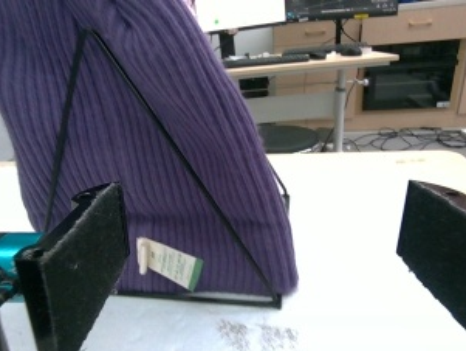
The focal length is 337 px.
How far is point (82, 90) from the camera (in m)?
0.20
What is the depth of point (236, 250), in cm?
22.7
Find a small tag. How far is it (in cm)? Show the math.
Location: (168, 263)
Opposite edges: (162, 275), (172, 248)
Size in the image = √((172 − 162)² + (275 − 248)²) = 29 px
Real size ≈ 2.0 cm
Depth = focal length × real size / size in the image = 337 × 2.0 / 29 = 23.2 cm
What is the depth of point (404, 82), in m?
2.32
